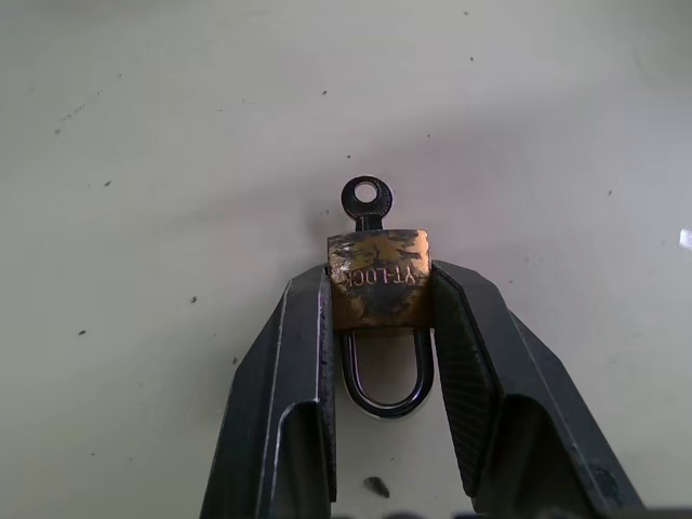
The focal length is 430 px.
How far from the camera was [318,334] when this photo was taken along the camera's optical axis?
7.1 centimetres

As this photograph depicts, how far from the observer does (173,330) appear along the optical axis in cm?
10.6

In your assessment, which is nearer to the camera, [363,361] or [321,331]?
[321,331]

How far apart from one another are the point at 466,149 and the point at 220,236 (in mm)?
73

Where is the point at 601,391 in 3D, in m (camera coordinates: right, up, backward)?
(0.061, -0.031, -0.099)

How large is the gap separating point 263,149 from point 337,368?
6.6 centimetres

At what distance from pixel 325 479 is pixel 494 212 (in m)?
0.080

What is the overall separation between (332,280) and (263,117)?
2.43 inches

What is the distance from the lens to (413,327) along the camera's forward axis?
0.295ft

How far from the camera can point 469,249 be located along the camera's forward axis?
0.112m

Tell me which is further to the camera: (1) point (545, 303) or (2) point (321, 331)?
(1) point (545, 303)

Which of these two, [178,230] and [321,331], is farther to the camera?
[178,230]

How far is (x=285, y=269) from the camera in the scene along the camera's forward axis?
0.368 ft

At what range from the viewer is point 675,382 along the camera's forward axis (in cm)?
10.0

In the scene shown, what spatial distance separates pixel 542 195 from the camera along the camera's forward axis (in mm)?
116

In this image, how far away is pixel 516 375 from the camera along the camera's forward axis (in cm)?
6.2

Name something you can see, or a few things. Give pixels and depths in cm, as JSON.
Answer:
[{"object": "brass padlock", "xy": [378, 279], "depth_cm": 9.2}]

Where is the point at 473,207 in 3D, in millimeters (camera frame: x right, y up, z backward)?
(36, 14, -116)
